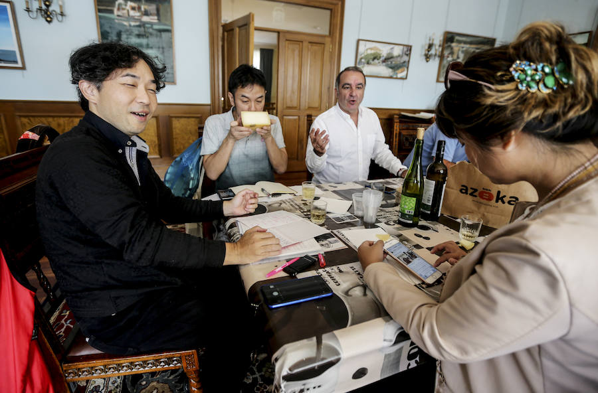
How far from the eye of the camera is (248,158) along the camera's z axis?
89.7 inches

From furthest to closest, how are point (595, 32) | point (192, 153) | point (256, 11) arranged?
point (256, 11)
point (595, 32)
point (192, 153)

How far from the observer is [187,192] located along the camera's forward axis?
2113 mm

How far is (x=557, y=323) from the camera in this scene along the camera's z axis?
507mm

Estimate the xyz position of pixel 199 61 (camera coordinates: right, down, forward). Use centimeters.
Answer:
(-141, -191, 433)

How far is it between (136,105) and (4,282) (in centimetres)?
65

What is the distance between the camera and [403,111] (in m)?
5.68

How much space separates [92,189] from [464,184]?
4.61 feet

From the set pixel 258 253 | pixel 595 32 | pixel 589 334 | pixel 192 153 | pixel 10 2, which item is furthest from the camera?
pixel 595 32

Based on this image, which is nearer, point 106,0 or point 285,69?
point 106,0

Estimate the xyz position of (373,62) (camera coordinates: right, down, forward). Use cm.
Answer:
(125, -226, 517)

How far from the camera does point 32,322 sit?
0.84 metres

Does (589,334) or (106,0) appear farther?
(106,0)

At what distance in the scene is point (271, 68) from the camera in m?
8.23

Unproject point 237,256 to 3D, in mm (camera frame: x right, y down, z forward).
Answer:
(-194, 190, 968)

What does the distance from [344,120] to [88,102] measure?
73.1 inches

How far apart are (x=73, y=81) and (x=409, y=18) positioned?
17.9 ft

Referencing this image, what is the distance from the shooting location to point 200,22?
4.18 meters

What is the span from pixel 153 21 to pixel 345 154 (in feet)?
10.8

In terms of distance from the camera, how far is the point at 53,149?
0.91 metres

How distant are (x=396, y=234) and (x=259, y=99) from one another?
1.42 meters

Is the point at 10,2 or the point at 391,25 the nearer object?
the point at 10,2

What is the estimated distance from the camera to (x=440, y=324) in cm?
60
